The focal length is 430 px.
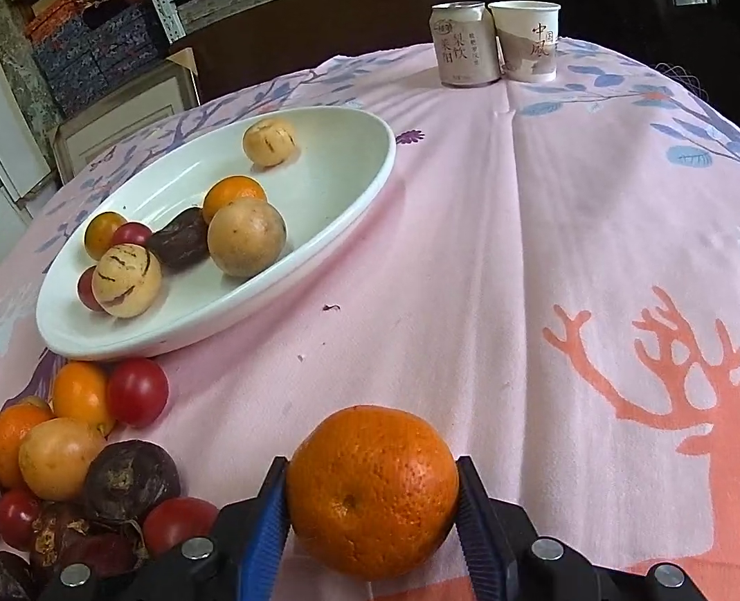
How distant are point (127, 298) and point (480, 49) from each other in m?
0.382

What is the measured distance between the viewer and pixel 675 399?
119 mm

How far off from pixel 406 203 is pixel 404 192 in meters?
0.014

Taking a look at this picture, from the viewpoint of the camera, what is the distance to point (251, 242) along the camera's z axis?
0.197 metres

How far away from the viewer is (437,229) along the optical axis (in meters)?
0.218

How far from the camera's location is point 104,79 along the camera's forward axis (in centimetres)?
117.4

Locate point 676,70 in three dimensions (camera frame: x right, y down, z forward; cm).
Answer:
(83.8, -68.7, 83.4)

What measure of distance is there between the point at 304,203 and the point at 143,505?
195 millimetres

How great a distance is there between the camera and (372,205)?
0.815 feet

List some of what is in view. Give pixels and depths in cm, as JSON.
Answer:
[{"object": "rough-skinned mandarin", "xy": [372, 501], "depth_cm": 9.0}]

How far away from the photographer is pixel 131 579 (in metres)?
0.063

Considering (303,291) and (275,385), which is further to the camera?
(303,291)

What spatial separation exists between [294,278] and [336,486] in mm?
104

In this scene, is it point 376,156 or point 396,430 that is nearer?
point 396,430

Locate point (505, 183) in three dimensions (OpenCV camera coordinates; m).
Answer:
(0.078, -0.070, 0.235)

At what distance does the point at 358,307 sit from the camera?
188mm

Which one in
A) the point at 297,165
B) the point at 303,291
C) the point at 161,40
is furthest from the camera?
the point at 161,40

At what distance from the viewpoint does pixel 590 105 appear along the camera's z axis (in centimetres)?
29.6
